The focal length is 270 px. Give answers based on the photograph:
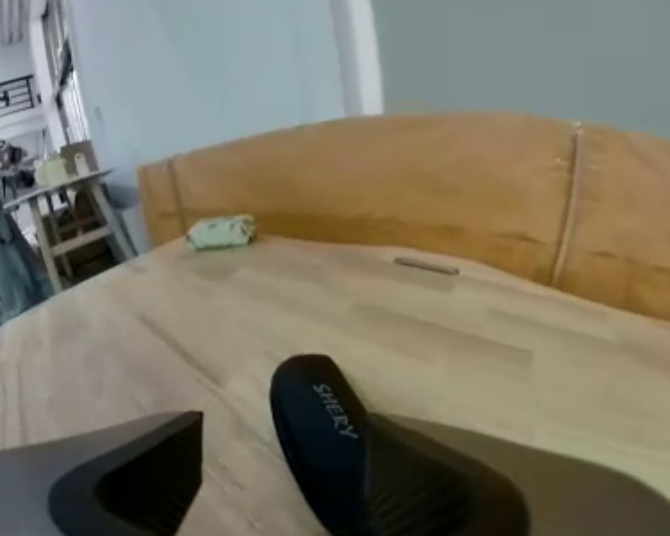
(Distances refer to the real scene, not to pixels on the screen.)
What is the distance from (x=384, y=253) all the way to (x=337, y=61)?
1.390ft

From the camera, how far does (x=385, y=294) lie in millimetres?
415

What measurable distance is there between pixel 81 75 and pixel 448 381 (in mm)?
2801

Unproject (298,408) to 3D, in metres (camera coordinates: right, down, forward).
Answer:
(-0.019, 0.084, 0.147)

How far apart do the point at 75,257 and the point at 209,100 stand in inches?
72.86

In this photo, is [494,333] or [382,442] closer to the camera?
[382,442]

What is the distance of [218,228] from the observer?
61.2 centimetres

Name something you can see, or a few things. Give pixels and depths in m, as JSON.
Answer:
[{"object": "case", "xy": [321, 430], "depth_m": 0.139}]

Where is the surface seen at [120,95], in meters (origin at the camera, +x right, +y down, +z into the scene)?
(-1.128, -0.999, 1.035)

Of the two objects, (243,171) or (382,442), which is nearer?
(382,442)

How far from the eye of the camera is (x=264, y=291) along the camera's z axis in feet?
1.419

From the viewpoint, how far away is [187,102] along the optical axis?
803mm

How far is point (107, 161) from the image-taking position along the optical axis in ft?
4.714

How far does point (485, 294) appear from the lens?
1.330ft

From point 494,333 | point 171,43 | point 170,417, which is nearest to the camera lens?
point 170,417

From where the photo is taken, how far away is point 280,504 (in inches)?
6.10

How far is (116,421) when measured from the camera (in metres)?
0.195

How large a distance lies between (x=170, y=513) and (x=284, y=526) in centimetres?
13.9
